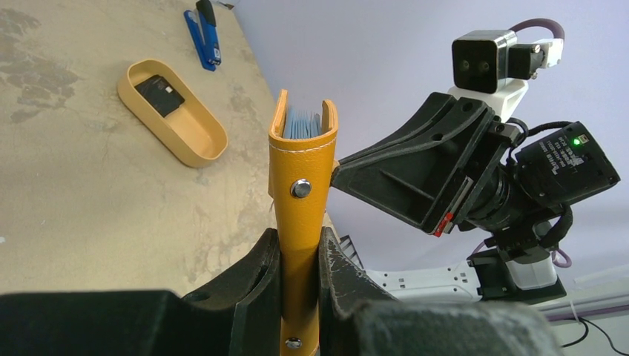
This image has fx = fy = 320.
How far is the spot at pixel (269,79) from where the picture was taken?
89.0 centimetres
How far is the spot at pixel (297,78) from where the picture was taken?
85.8 centimetres
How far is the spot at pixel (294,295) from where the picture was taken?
12.1 centimetres
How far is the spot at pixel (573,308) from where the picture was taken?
62.8 centimetres
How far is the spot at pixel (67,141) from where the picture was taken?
40.5 centimetres
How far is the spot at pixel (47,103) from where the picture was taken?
40.4 centimetres
